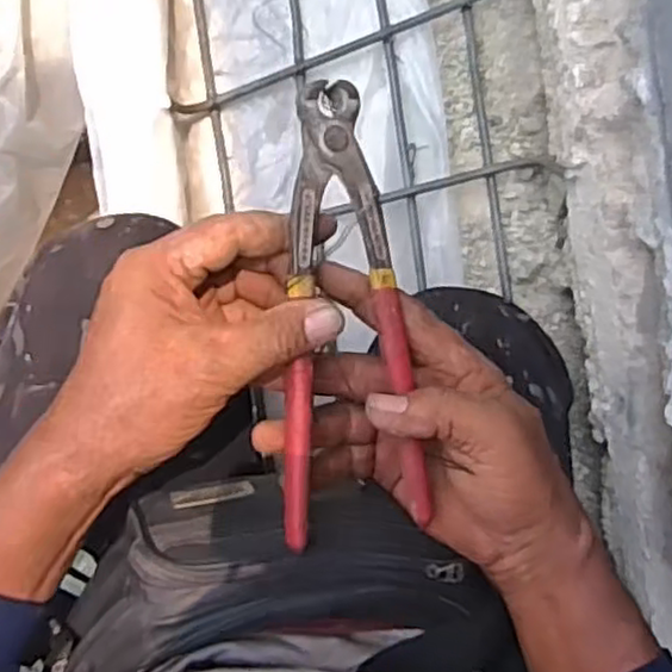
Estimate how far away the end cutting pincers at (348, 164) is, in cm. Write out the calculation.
Edge pixels: (354, 86), (401, 499)
Physical size ≈ 20.2 cm
Apparent size = √((401 − 354)² + (499 − 86)²) = 416 px
Focal length ≈ 810 px
Depth = focal length × physical size ÷ apparent size = 810 × 20.2 ÷ 416 = 39.3 cm
